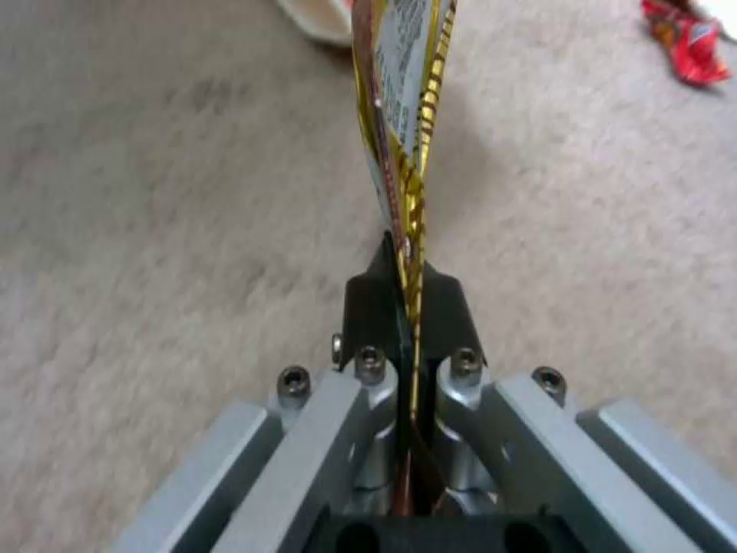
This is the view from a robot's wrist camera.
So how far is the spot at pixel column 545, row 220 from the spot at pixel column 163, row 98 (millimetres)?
182 millimeters.
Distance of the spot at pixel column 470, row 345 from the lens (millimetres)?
99 millimeters.
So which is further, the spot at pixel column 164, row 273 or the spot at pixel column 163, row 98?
The spot at pixel column 163, row 98.
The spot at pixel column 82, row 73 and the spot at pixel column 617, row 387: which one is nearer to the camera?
The spot at pixel column 617, row 387.
